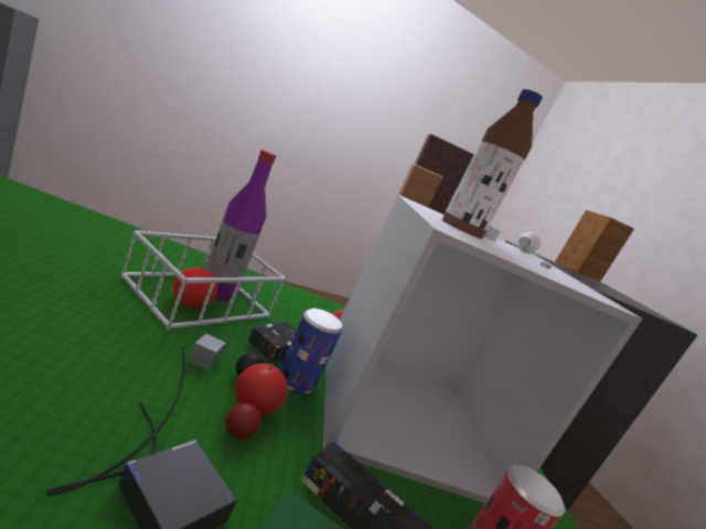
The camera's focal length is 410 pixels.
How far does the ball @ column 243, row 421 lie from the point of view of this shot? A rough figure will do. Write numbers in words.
Nineteen inches.
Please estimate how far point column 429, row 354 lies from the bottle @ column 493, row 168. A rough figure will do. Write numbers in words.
Sixteen inches.
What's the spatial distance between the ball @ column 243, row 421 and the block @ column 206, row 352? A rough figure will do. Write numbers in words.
Six inches.
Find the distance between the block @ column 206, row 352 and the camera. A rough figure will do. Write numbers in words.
Twenty-three inches.
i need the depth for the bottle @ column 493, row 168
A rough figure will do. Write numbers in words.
Twenty-two inches.
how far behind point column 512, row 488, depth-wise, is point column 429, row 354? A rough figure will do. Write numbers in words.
Fifteen inches.
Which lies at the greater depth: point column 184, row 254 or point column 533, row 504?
Point column 184, row 254.
